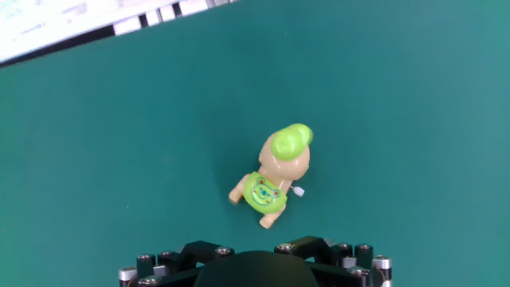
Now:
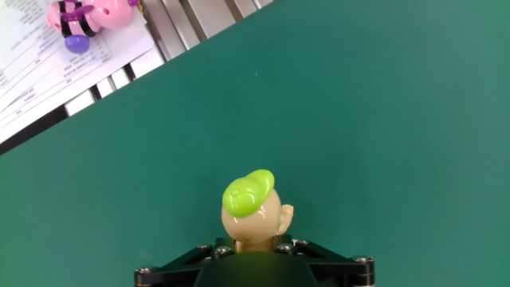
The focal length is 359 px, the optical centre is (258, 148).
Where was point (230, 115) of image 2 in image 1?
[258, 64]
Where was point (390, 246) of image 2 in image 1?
[365, 186]
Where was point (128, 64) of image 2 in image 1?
[177, 3]
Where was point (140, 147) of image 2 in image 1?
[177, 73]
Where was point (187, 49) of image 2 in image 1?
[230, 1]
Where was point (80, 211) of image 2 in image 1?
[115, 117]
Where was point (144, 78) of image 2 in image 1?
[190, 17]
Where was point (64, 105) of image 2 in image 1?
[113, 24]
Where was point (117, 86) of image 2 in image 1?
[164, 19]
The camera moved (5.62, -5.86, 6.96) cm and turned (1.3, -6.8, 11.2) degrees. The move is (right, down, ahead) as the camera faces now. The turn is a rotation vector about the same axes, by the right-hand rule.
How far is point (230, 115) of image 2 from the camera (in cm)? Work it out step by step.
Match in image 1: (258, 64)
Lens distortion: small
Corrected for the turn = (258, 64) rotated by (-1.3, 6.8, -11.2) degrees = (285, 70)
Parallax in x = 285 - 230 = 55 px
Pixels from centre = 285 - 258 = 27 px
Depth = (focal length * move right - pixels from centre * move ahead) / parallax = (359 * 5.62 - 27 * 6.96) / 55 = (2017.58 - 187.92) / 55 = 1829.66 / 55 = 33.3 cm
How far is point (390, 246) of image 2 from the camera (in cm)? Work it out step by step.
Match in image 1: (365, 186)
Lens distortion: small
Corrected for the turn = (365, 186) rotated by (-1.3, 6.8, -11.2) degrees = (420, 169)
Parallax in y = 169 - 246 = -77 px
Pixels from centre = 169 - 148 = 21 px
Depth = (focal length * move down - pixels from centre * move ahead) / parallax = (359 * (-5.86) - 21 * 6.96) / (-77) = (-2103.74 - 146.16) / (-77) = -2249.9 / (-77) = 29.2 cm
